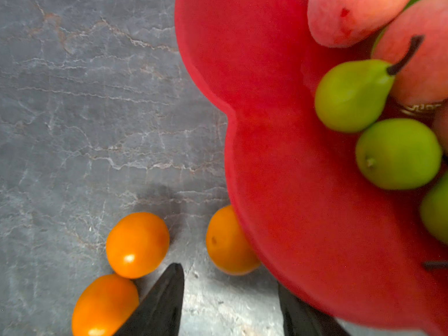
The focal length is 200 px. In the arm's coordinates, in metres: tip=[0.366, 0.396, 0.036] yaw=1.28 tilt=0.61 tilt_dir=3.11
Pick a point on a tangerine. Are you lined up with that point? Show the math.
Tangerine: pixel (228, 240)
Spot straight below the gripper: (231, 272)
Offset right in the picture ≈ 0.000 m
Offset up in the picture ≈ 0.015 m
Picture right, in the arm's axes = (cos(yaw), sin(yaw)) = (cos(1.28), sin(1.28)) = (0.287, 0.958)
Picture up, in the arm's axes = (-sin(yaw), cos(yaw)) = (-0.958, 0.287)
Move = offset right × picture right + offset up × picture up = 0.000 × (0.287, 0.958) + 0.015 × (-0.958, 0.287) = (-0.014, 0.004) m
New position = tip + move = (0.366, 0.396) + (-0.014, 0.004) = (0.352, 0.400) m
Distance to move = √((-0.014)² + 0.004²) = 0.015 m
Lined up (within 0.02 m)? 0.015 < 0.02, so yes
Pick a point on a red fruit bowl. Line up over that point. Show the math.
Red fruit bowl: pixel (259, 144)
Spot straight below the gripper: (231, 272)
Offset right in the picture ≈ 0.015 m
Offset up in the picture ≈ 0.055 m
Picture right, in the arm's axes = (cos(yaw), sin(yaw)) = (cos(1.28), sin(1.28)) = (0.287, 0.958)
Picture up, in the arm's axes = (-sin(yaw), cos(yaw)) = (-0.958, 0.287)
Move = offset right × picture right + offset up × picture up = 0.015 × (0.287, 0.958) + 0.055 × (-0.958, 0.287) = (-0.048, 0.030) m
New position = tip + move = (0.366, 0.396) + (-0.048, 0.030) = (0.318, 0.426) m
Distance to move = √((-0.048)² + 0.030²) = 0.057 m
Lined up to begin with (within 0.02 m)? 0.057 ≥ 0.02, so no
